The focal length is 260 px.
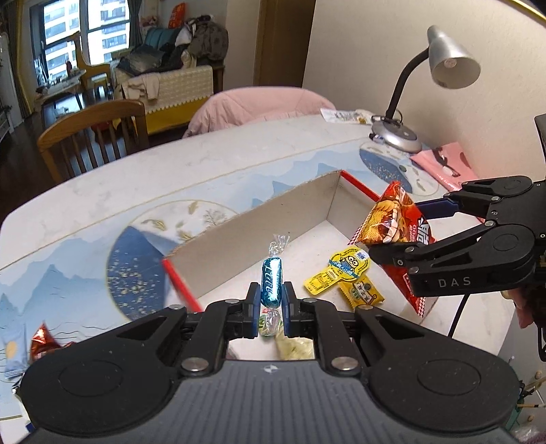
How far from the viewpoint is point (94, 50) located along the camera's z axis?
9.011 feet

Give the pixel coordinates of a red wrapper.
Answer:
[43,342]

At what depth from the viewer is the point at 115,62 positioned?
282.6 cm

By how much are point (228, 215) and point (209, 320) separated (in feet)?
1.145

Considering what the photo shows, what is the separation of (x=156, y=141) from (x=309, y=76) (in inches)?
50.46

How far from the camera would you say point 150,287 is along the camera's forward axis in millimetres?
324

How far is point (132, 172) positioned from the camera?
486 mm

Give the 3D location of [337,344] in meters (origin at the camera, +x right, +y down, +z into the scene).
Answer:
(0.020, 0.035, 0.069)

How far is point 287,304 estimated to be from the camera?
11.7 cm

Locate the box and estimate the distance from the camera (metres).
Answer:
(259, 219), 0.309 metres

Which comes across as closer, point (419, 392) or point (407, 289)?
point (419, 392)

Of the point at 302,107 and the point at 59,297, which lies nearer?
the point at 59,297

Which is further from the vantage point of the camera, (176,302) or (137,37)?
(137,37)

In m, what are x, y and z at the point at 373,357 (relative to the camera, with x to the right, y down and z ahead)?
(0.033, 0.041, 0.069)

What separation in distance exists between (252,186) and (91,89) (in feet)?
14.089

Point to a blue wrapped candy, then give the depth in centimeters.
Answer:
(271,282), 14.5 centimeters

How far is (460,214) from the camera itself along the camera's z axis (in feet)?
1.661

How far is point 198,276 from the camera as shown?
0.949 ft

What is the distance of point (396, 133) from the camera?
0.689 metres

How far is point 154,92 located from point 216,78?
53.3cm
